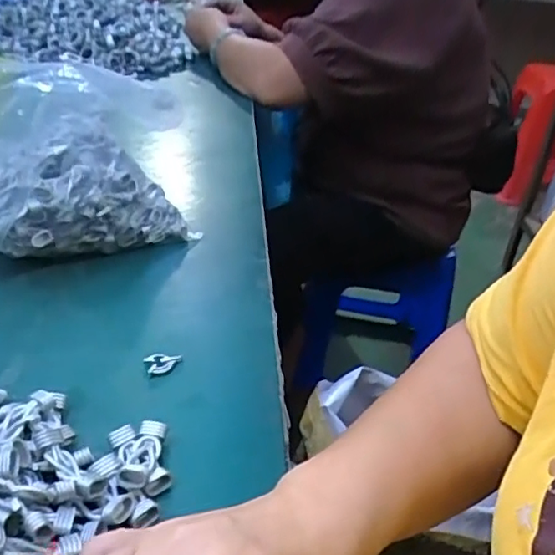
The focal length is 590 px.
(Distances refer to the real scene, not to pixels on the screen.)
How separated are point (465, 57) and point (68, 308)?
25.93 inches

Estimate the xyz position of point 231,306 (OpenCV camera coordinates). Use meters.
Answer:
(-0.036, 0.022, 0.452)

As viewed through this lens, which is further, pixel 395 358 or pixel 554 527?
pixel 395 358

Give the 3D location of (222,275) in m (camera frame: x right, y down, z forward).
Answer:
(-0.046, -0.002, 0.492)

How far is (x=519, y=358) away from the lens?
28.9 centimetres

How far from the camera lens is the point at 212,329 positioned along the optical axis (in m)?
0.426

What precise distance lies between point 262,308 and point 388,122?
487 millimetres

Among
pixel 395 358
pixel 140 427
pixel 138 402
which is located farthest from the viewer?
pixel 395 358

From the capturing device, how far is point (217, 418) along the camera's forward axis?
35.5 cm

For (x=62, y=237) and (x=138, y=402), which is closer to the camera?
(x=138, y=402)

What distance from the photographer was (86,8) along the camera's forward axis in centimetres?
88.0

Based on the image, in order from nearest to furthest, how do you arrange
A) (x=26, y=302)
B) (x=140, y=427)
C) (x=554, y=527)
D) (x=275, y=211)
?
(x=554, y=527) → (x=140, y=427) → (x=26, y=302) → (x=275, y=211)

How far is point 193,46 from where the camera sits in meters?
0.884

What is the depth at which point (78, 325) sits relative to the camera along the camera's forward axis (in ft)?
1.376

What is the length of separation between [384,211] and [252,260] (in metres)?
0.533

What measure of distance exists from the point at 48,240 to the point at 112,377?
12.9 cm

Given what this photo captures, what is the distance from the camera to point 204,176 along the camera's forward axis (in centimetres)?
61.7

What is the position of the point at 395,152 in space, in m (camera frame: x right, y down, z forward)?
(0.174, -0.184, 0.864)

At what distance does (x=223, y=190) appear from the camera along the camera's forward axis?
606 millimetres

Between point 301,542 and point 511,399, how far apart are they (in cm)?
14.0

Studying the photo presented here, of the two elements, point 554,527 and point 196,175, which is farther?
point 196,175

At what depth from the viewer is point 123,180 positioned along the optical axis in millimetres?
473

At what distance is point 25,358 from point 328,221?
0.718 meters
